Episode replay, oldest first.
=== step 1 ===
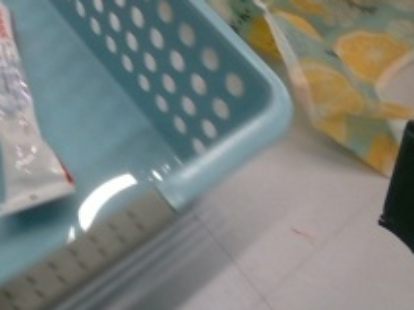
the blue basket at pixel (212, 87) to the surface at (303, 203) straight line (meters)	0.093
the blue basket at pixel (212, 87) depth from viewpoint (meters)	0.181
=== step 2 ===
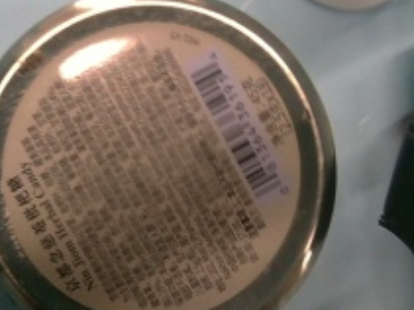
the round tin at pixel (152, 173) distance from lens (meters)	0.079
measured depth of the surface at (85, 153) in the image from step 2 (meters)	0.076
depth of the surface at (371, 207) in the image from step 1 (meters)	0.248
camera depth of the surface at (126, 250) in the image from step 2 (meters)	0.077
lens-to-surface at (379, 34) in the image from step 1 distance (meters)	0.316
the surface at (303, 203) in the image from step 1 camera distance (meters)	0.238
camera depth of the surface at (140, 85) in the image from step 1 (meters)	0.222
